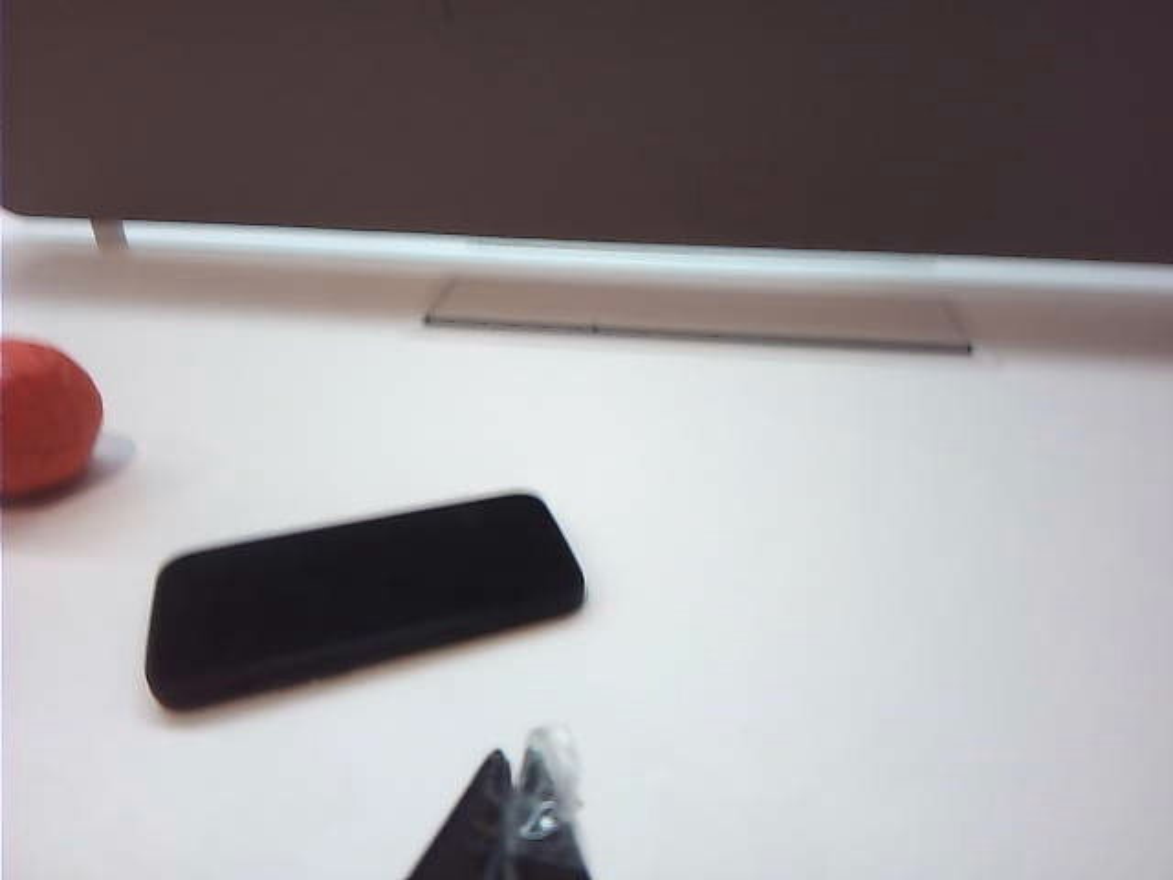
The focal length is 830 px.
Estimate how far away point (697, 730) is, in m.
0.29
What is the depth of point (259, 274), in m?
0.67
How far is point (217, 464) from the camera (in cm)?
43.2
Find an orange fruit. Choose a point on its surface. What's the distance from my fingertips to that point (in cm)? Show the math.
Where the fingertips would meet: pixel (519, 761), depth ≈ 9.6 cm
Orange fruit: pixel (41, 418), depth ≈ 38.2 cm
Ahead = object depth - fingertip depth = 38.2 - 9.6 = 28.6 cm
Right of the fingertips ≈ -24.5 cm
Down from the fingertips ≈ -4.6 cm
Distance = sqrt(ahead^2 + right^2 + down^2) = sqrt(28.6^2 + (-24.5)^2 + (-4.6)^2) = 37.9 cm
